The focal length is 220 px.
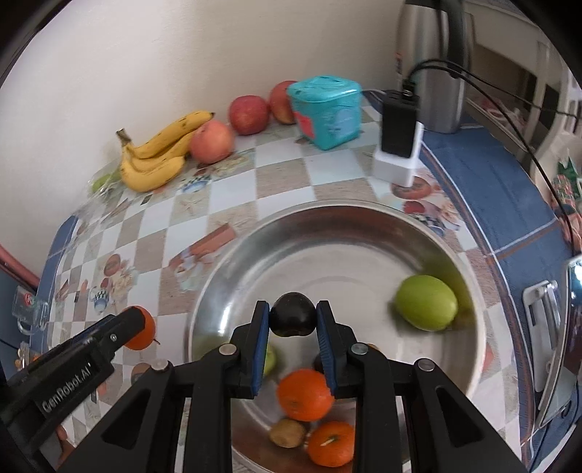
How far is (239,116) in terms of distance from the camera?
12.11 inches

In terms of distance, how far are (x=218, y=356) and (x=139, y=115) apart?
1.676ft

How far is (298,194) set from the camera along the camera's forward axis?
0.802 feet

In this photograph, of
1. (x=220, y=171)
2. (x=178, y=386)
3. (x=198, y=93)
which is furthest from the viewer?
(x=198, y=93)

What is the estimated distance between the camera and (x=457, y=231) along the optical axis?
0.586 feet

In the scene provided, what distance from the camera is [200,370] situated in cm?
6.3

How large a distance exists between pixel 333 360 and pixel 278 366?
0.350ft

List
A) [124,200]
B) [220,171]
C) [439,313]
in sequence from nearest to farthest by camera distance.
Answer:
[439,313], [220,171], [124,200]

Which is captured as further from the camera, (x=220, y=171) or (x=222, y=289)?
(x=220, y=171)

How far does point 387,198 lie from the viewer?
218mm

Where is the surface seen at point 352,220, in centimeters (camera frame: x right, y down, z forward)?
(5.5, -2.6, 18.9)

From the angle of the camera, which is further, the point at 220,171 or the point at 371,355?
the point at 220,171

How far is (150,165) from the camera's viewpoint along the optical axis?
0.338 m

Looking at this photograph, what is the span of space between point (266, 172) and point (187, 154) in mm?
182

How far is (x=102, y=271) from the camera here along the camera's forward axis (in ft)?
0.908

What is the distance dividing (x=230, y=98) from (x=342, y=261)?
0.380 metres

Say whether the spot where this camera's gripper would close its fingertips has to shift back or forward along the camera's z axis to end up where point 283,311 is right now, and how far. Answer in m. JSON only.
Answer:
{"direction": "back", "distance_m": 0.019}

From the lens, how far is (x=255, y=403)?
5.85 inches

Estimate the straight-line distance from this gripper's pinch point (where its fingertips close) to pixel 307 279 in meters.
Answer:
0.067

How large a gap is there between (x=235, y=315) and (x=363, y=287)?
0.374 ft

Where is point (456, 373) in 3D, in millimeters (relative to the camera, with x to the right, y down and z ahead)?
(120, 89, 109)

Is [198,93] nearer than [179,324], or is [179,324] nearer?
[179,324]

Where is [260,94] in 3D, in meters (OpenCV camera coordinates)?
(-0.056, -0.301, 0.352)

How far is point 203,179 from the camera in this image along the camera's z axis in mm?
307

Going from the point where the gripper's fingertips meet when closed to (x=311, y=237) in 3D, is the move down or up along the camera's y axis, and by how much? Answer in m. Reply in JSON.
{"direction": "up", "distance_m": 0.048}

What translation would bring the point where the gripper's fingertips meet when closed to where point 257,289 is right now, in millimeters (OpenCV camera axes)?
(-31, -1, 69)

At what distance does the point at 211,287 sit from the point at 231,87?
378 millimetres
